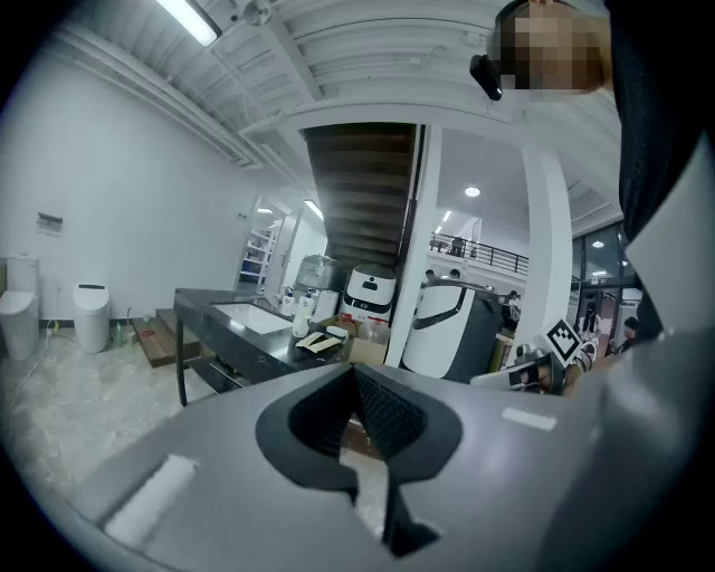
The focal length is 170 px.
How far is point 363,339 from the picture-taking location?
4.868ft

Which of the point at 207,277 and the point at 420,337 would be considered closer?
the point at 420,337

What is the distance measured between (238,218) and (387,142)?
8.358 feet

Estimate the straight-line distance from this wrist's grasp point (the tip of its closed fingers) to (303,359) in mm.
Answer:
502

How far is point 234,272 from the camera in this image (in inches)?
102.99

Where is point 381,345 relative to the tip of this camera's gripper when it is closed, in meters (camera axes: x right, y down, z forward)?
(0.177, 0.381, 1.030)

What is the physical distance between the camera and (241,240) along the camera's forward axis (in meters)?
2.635

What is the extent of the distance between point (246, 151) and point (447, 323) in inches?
124.92

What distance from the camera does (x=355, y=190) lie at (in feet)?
7.123

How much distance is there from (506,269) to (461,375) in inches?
253.20

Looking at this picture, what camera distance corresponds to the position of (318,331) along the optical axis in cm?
87.0

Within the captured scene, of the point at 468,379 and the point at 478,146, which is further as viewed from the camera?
the point at 478,146

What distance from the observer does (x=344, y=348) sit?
0.760 meters

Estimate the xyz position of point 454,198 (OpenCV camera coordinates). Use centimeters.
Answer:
(327.4, -285.8, 475.5)

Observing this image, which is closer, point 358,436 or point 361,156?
point 358,436

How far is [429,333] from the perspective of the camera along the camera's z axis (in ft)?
4.221

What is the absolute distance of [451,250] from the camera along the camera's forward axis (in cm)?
561.6

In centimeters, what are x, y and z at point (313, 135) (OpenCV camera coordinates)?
(-50.4, -179.8, 160.9)

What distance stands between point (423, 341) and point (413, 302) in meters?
0.456

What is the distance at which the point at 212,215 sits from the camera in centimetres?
195.0

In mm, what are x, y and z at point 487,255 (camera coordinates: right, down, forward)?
(5286, -1164, 5665)

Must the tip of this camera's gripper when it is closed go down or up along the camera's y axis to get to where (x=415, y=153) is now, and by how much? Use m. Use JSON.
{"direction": "up", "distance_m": 1.591}

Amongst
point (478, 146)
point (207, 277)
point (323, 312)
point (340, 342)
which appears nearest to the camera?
point (340, 342)

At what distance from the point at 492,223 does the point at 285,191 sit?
7.462m

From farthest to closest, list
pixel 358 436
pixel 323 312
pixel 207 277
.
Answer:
1. pixel 207 277
2. pixel 323 312
3. pixel 358 436

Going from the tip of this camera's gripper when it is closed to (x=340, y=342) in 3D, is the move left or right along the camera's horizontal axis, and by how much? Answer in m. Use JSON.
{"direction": "left", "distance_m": 0.079}

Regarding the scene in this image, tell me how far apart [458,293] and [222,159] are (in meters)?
3.434
